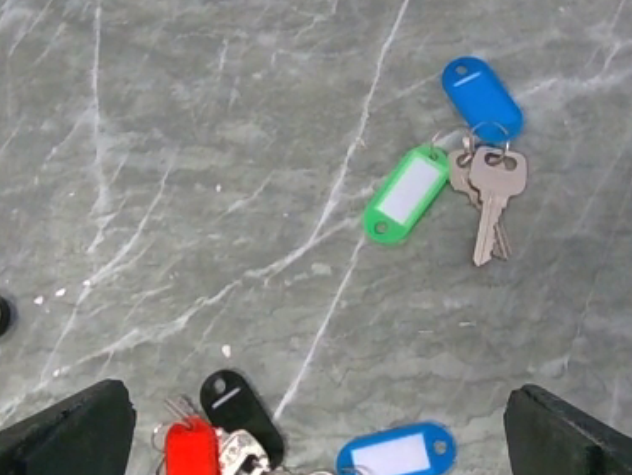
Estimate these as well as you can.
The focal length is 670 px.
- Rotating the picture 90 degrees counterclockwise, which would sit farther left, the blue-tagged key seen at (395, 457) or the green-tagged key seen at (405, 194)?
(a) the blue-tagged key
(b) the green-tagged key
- b
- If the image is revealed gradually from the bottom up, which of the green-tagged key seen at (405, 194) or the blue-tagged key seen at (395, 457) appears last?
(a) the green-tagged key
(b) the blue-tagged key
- a
